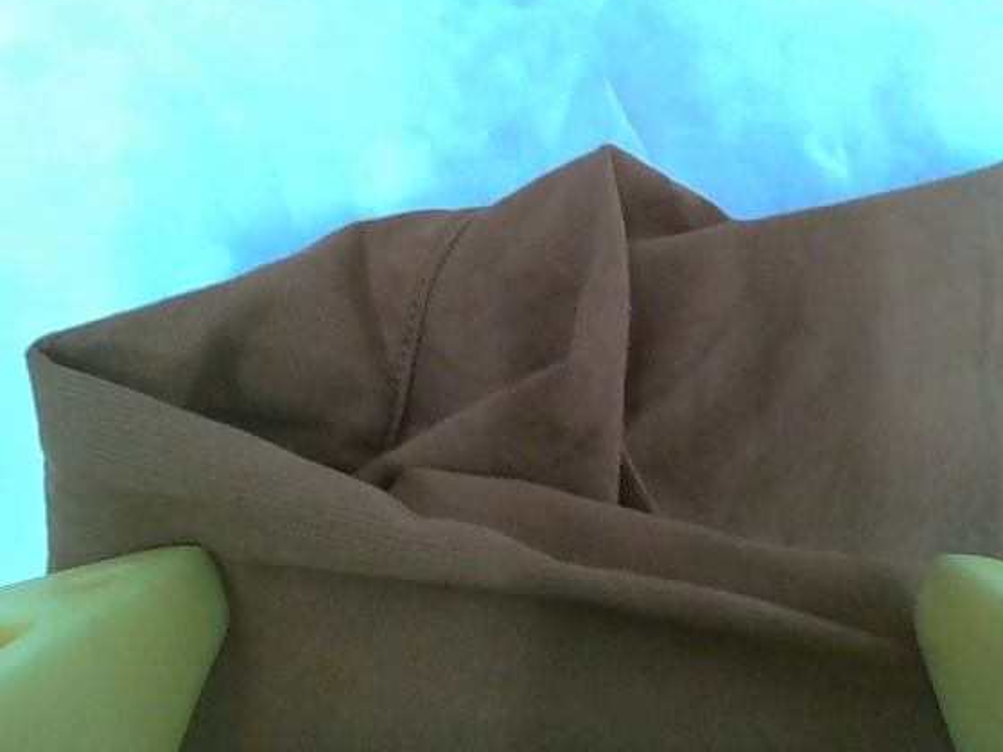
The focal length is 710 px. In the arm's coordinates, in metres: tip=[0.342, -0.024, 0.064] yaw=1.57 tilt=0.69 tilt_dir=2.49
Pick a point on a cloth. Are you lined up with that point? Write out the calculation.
Cloth: at (593, 460)
Spot straight below the gripper: (555, 577)
Gap right in the picture ≈ 0.021 m
Gap up in the picture ≈ 0.013 m
Picture right, in the arm's axes = (cos(yaw), sin(yaw)) = (cos(1.57), sin(1.57)) = (0.001, 1.000)
Picture up, in the arm's axes = (-sin(yaw), cos(yaw)) = (-1.000, 0.001)
Move = gap right × picture right + gap up × picture up = 0.021 × (0.001, 1.000) + 0.013 × (-1.000, 0.001) = (-0.013, 0.021) m
Goal = tip + move = (0.342, -0.024) + (-0.013, 0.021) = (0.329, -0.003) m
Distance to move = √((-0.013)² + 0.021²) = 0.025 m
Lined up (within 0.02 m)? 0.025 ≥ 0.02, so no
